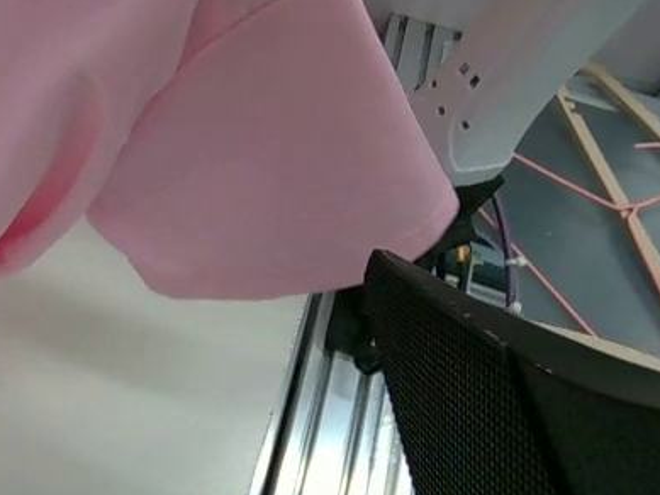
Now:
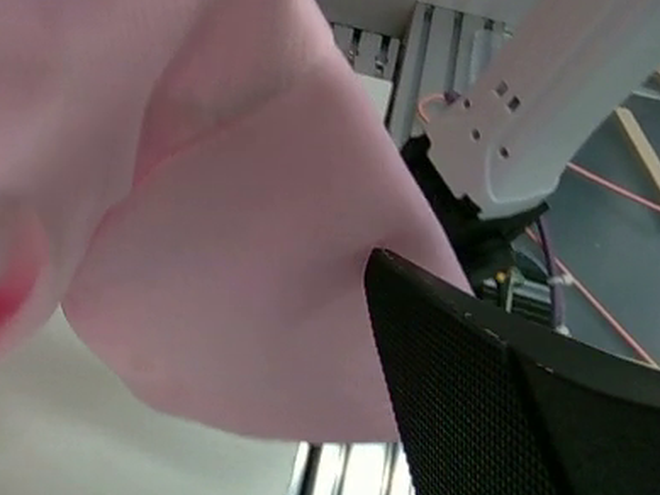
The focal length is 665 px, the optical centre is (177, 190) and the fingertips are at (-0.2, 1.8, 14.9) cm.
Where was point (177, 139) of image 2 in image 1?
[217, 28]
